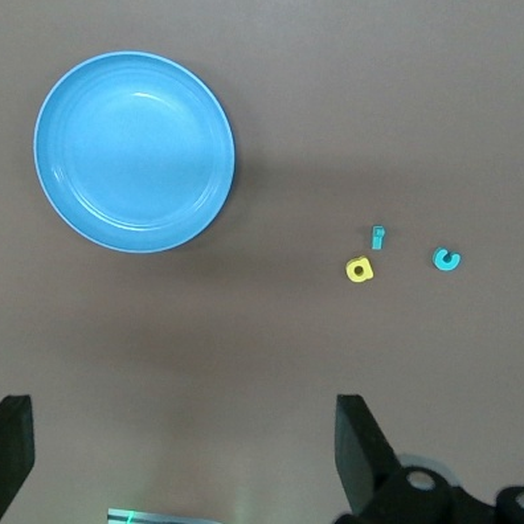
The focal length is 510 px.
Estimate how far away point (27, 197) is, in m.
0.547
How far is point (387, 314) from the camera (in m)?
0.554
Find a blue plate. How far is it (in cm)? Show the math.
Position in the image: (134, 152)
Endpoints: (33, 152), (234, 152)
Apparent size = 234 - 33 = 201 px
True size ≈ 19.9 cm
Depth = focal length * true size / apparent size = 510 * 19.9 / 201 = 50.5 cm
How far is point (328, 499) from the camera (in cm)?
63.2
